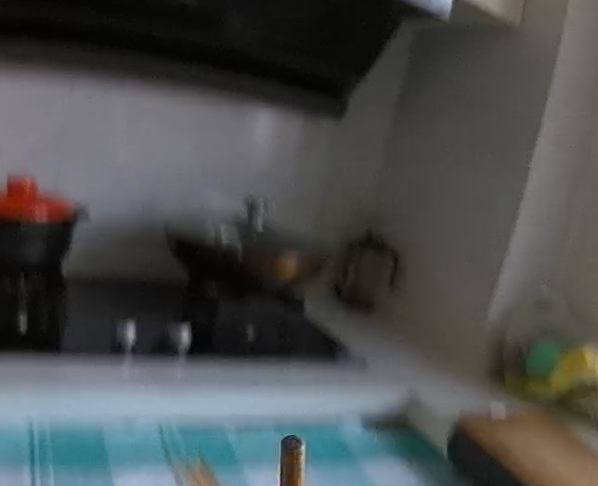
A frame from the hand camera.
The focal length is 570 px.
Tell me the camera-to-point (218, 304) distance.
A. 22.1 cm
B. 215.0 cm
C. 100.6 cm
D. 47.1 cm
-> C
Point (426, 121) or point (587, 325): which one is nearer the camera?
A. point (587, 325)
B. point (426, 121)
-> A
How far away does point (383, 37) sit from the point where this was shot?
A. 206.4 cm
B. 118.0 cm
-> B
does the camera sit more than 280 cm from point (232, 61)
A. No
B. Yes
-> A
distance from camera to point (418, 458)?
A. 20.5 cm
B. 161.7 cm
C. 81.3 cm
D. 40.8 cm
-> C
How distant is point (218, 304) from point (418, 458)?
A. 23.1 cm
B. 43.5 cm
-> B
